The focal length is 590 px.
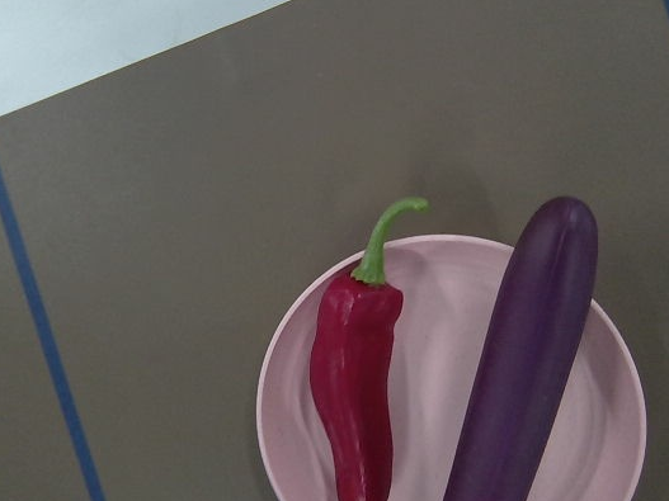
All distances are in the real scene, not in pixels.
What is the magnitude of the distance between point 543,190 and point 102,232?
10.24 inches

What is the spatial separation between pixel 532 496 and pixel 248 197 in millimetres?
230

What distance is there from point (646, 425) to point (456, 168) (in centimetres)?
17.0

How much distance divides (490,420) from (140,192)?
238 millimetres

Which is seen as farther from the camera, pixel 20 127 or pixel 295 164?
pixel 20 127

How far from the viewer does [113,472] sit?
37.0 cm

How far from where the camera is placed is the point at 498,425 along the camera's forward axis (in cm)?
27.4

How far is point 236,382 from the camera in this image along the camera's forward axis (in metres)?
0.352

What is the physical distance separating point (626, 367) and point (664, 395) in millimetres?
39

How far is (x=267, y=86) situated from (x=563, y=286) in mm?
194

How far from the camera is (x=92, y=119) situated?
36.2 cm

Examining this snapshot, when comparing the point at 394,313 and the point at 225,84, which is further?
the point at 225,84

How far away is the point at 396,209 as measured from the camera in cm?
30.8

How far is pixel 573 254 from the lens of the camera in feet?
0.869

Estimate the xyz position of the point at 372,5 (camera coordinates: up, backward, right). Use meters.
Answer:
(0.135, -0.328, 0.021)

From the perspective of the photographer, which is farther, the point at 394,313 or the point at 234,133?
the point at 234,133

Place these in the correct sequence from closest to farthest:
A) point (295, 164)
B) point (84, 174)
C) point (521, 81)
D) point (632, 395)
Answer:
point (632, 395) → point (521, 81) → point (295, 164) → point (84, 174)

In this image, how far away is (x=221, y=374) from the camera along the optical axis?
354 millimetres

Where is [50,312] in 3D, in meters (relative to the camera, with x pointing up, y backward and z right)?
(-0.040, -0.373, -0.181)

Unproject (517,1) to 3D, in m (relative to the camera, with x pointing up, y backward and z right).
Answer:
(0.131, -0.313, 0.096)

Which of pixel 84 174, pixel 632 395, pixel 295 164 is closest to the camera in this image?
pixel 632 395

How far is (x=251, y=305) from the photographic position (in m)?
0.348

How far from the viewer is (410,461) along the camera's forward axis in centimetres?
33.0
